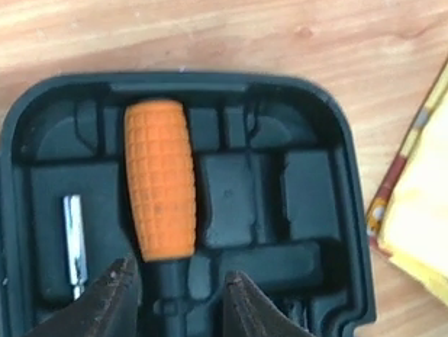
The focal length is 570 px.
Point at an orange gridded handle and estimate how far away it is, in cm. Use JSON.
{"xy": [158, 150], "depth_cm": 22.1}
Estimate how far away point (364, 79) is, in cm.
27.9
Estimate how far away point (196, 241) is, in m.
0.234
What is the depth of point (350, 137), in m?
0.238
